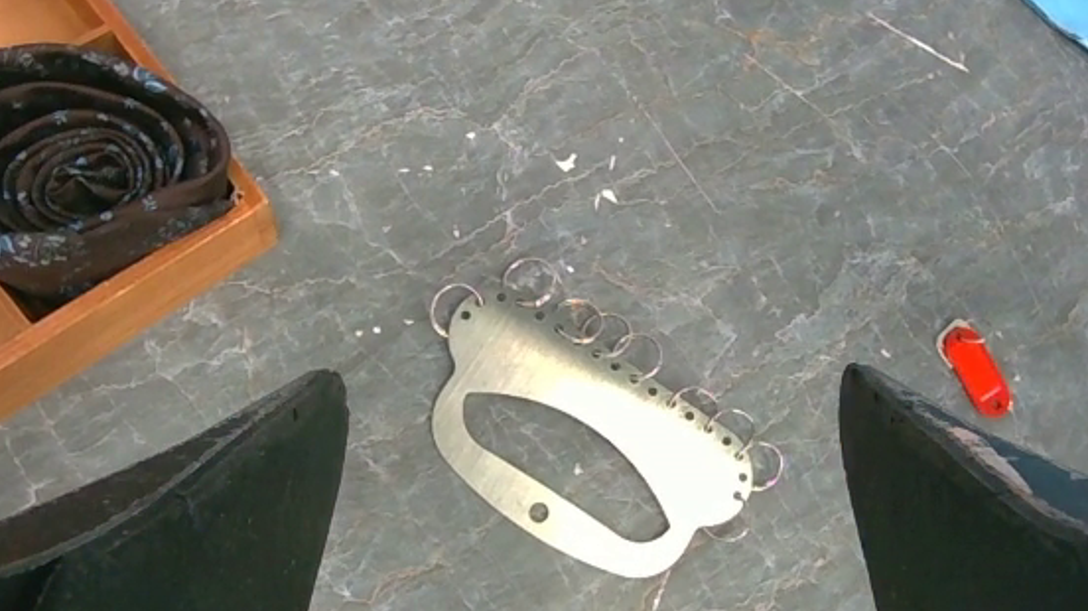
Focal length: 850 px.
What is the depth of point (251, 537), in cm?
10.7
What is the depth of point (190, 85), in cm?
36.2
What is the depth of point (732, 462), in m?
0.378
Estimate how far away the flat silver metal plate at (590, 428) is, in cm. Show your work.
Physical span ≈ 12.7 cm
Edges: (454, 371), (705, 527)
Span in pixels = √((705 − 454)² + (527 − 371)²) = 296 px
Depth = focal length × physical span / span in pixels = 850 × 12.7 / 296 = 36.5 cm
